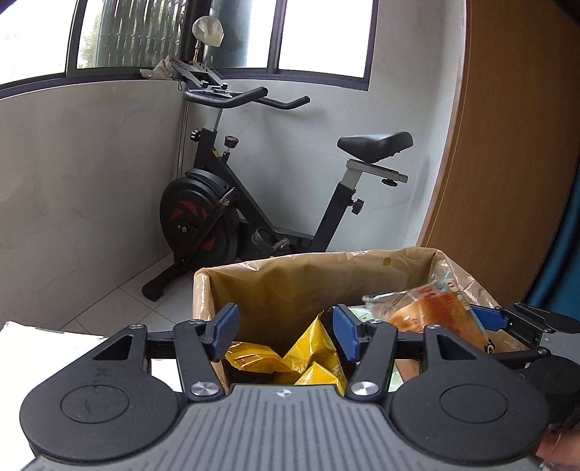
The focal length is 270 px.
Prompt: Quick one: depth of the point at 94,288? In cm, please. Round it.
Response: 104 cm

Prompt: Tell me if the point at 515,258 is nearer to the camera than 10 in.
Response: No

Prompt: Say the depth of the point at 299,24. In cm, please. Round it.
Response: 102 cm

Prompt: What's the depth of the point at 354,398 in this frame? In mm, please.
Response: 56 mm

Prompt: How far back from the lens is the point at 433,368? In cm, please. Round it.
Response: 6 cm

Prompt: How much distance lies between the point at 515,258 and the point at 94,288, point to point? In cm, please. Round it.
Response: 154 cm

